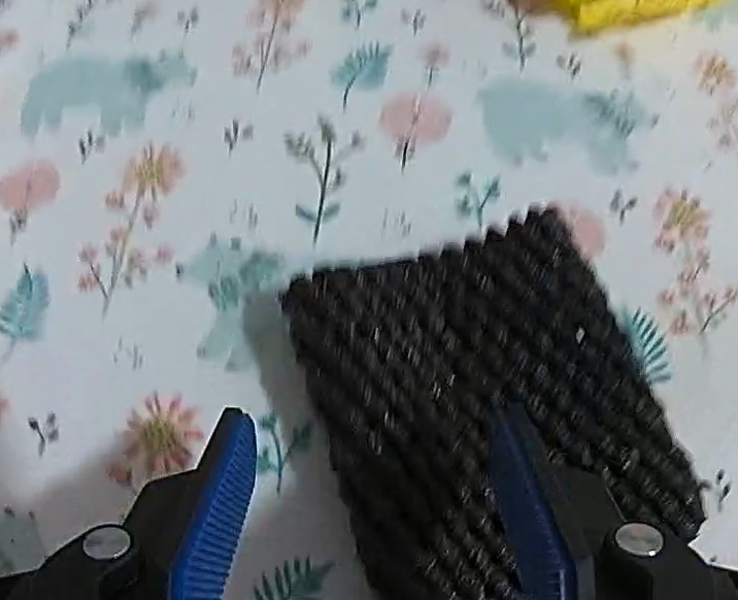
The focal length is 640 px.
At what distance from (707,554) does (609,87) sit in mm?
164

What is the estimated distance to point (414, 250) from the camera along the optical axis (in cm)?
18.0

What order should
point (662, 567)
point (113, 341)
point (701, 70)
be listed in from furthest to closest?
point (701, 70) > point (113, 341) > point (662, 567)

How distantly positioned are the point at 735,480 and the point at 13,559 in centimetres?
19.1

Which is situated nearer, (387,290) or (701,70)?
(387,290)

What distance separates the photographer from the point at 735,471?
151mm

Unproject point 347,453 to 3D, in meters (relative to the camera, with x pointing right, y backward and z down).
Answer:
(-0.005, -0.137, 0.034)

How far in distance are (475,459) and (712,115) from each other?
170 millimetres

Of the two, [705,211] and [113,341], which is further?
[705,211]

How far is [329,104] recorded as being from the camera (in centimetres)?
20.4

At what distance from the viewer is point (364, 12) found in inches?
8.88

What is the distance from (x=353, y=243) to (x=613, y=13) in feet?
0.486

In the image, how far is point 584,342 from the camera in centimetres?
14.8

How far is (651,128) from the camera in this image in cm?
20.7

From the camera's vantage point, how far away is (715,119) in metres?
0.211

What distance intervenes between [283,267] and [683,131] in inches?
5.96

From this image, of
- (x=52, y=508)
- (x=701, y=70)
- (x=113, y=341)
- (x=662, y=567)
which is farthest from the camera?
(x=701, y=70)

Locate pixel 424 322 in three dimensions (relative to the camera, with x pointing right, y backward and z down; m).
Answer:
(0.013, -0.149, 0.005)

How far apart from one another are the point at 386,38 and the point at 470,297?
4.62 inches

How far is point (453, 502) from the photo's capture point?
0.427 ft

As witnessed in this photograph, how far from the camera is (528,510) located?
0.092 m

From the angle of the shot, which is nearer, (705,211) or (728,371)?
(728,371)

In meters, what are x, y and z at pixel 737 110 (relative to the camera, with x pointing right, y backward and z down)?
(0.147, -0.214, -0.073)
